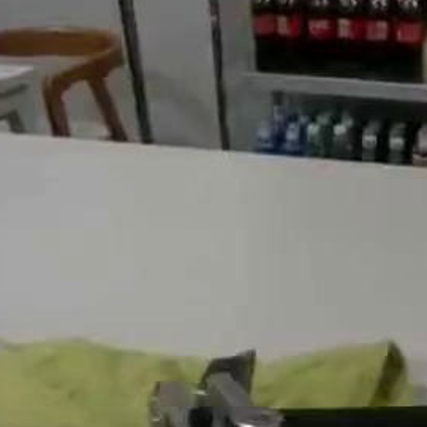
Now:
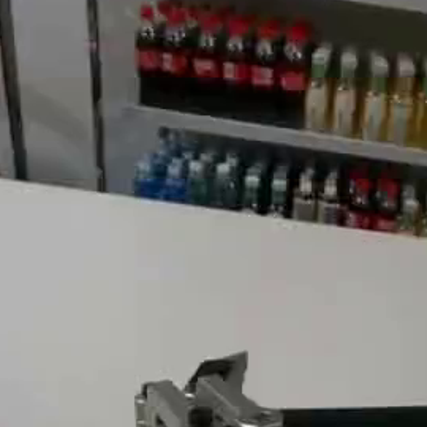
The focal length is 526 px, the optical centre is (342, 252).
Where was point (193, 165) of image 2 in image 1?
[311, 128]
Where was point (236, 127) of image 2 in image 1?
[352, 86]
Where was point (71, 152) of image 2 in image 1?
[195, 127]
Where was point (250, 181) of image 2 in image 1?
[367, 141]
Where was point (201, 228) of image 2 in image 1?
[345, 182]
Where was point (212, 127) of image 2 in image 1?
[329, 88]
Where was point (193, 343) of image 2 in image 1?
[360, 293]
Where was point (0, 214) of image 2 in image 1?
[158, 177]
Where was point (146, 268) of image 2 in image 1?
[299, 221]
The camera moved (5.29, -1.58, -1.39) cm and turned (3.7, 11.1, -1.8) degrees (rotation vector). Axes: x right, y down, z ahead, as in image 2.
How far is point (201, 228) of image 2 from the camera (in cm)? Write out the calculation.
Same point in image 1: (345, 182)
Lens distortion: small
With the camera's turn undone = (345, 182) rotated by (-3.7, -11.1, 1.8) degrees = (244, 214)
Parallax in x = 244 − 201 = 43 px
Pixels from centre = 244 − 342 = -98 px
Depth = (focal length × move right − pixels from centre × move ahead) ÷ parallax = (526 × 5.29 − (-98) × (-1.39)) ÷ 43 = (2782.54 − 136.22) ÷ 43 = 2646.32 ÷ 43 = 61.5 cm
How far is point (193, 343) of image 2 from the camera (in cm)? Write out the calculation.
Same point in image 1: (360, 293)
Lens distortion: small
With the camera's turn undone = (360, 293) rotated by (-3.7, -11.1, 1.8) degrees = (255, 327)
Parallax in x = 255 − 193 = 62 px
Pixels from centre = 255 − 342 = -87 px
Depth = (focal length × move right − pixels from centre × move ahead) ÷ parallax = (526 × 5.29 − (-87) × (-1.39)) ÷ 62 = (2782.54 − 120.93) ÷ 62 = 2661.61 ÷ 62 = 42.9 cm
